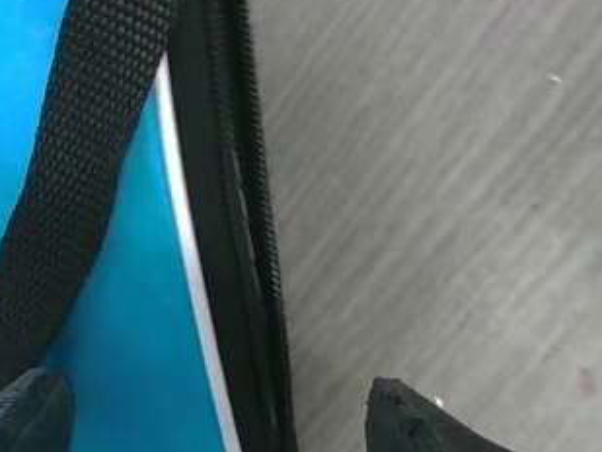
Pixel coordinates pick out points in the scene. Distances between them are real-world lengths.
Question: How far apart, point to point, are point (573,262) and point (503,402)? Tell me briefly.
Answer: It's about 3.5 centimetres.

Question: Point (301,199) is it farther from camera than the black strap at pixel (100,86)? Reply YES or NO.
Answer: YES

Question: How far is point (562,160) away from point (470,359)? Tell me briefly.
Answer: Looks like 4.8 centimetres.

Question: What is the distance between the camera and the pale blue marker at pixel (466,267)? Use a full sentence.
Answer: I can't tell, because I don't see any pale blue marker.

